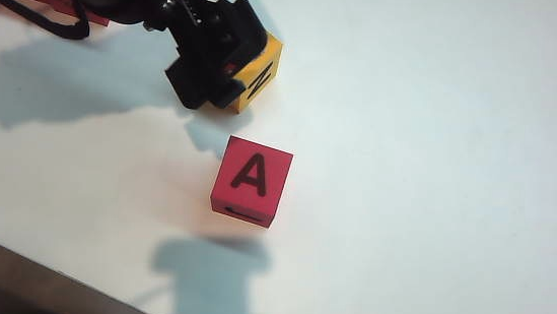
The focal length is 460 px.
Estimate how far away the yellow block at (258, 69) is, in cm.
36.5
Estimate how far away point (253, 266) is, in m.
0.381
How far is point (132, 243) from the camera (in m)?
0.382
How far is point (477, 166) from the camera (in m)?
0.404
